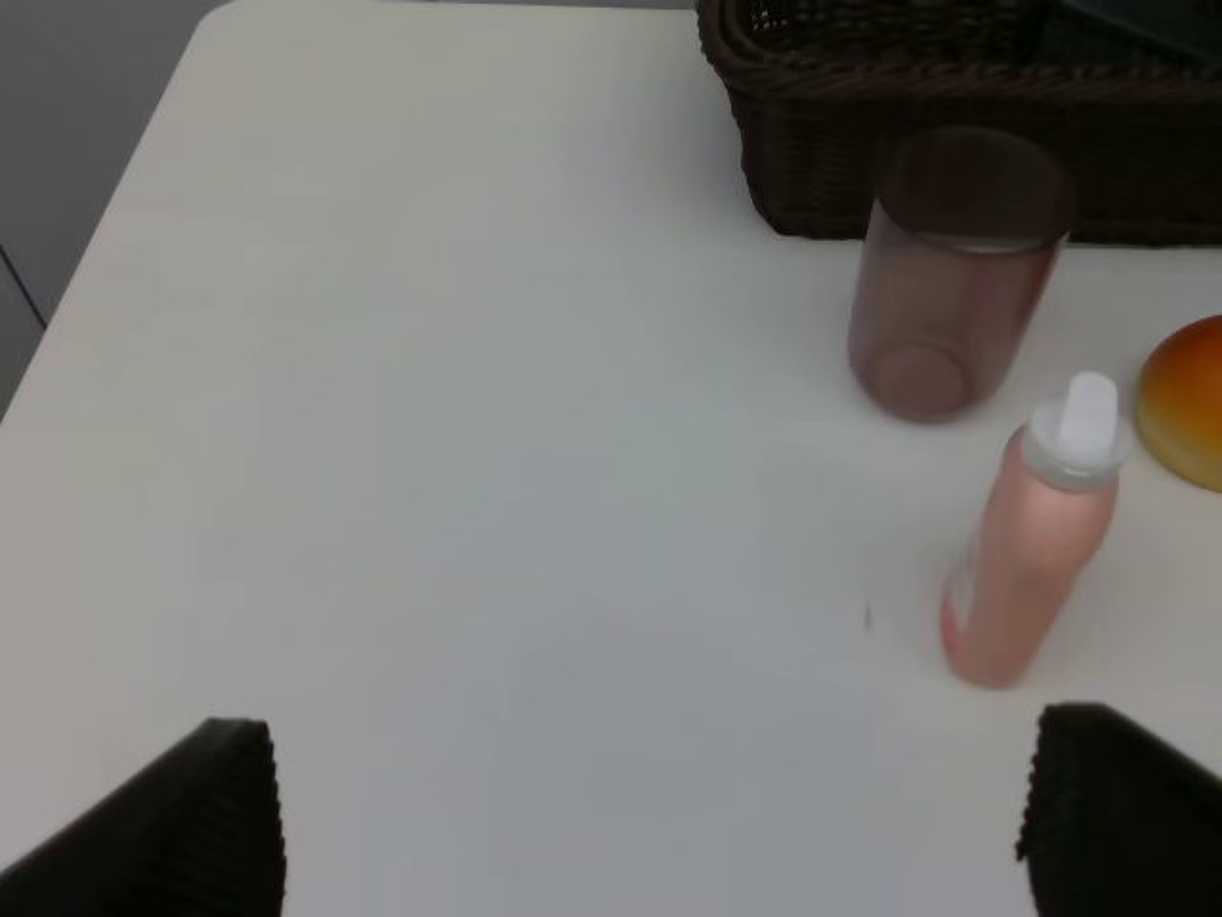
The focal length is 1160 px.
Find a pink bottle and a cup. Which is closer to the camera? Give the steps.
Pink bottle: at (1051, 505), depth ≈ 32.9 cm
Cup: at (974, 205), depth ≈ 40.0 cm
Compare the depths: 32.9 < 40.0
Closer to the camera: pink bottle
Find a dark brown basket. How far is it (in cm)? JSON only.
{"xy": [833, 81], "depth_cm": 45.1}
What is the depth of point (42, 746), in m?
0.396
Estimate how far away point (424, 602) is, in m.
0.425
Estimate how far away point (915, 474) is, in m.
0.454
